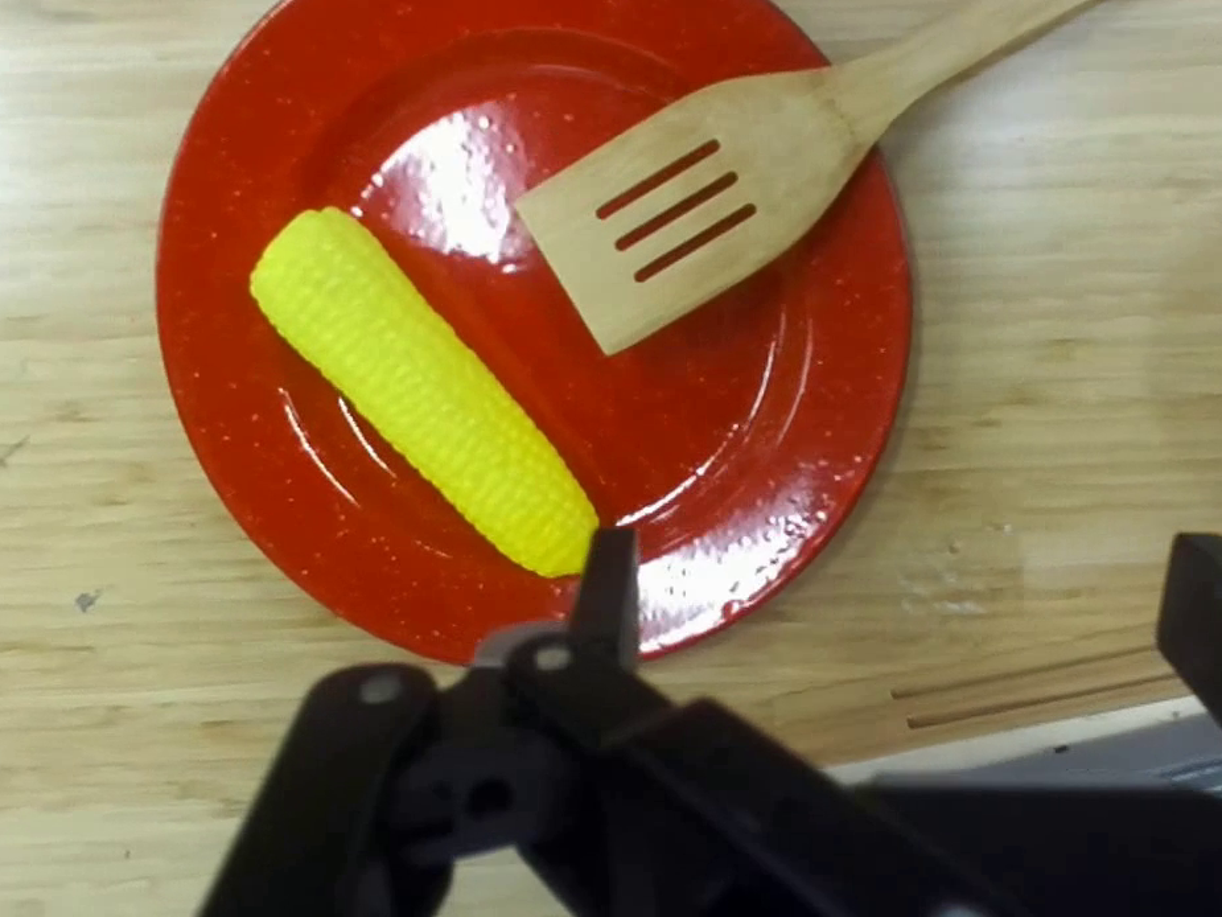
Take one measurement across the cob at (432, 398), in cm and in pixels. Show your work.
Physical size: about 4.0 cm
Opposite edges: (388, 443), (476, 356)
Size in the image = sqrt((476 - 388)^2 + (443 - 356)^2) = 124 px
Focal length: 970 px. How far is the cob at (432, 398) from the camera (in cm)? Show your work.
Distance from the camera = focal length * physical size / size in the image = 970 * 4.0 / 124 = 31.3 cm
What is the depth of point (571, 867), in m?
0.111
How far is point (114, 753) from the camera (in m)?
0.373
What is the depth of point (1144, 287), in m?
0.347
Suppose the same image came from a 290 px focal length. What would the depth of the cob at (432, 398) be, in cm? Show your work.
Distance from the camera = focal length * physical size / size in the image = 290 * 4.0 / 124 = 9.4 cm
